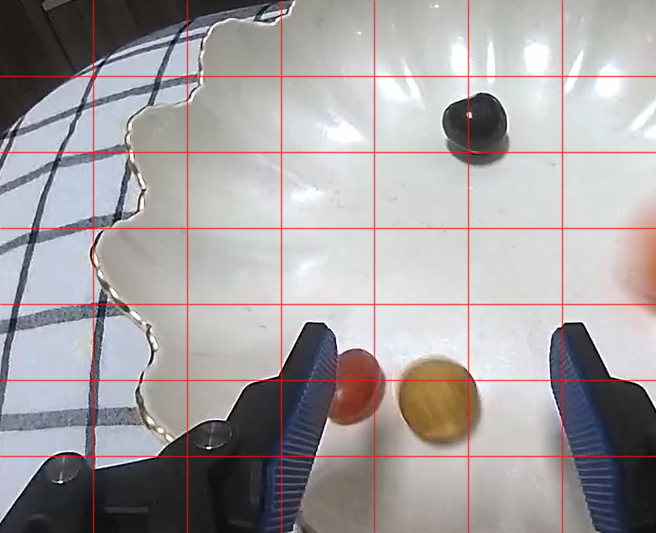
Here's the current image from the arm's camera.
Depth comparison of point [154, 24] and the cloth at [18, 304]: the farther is point [154, 24].
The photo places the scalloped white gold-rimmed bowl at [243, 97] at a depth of 231 millimetres.
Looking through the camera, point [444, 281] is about 201 millimetres away.
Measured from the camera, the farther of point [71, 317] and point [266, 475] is point [71, 317].
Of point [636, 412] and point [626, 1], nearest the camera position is point [636, 412].
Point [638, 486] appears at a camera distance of 64 millimetres.
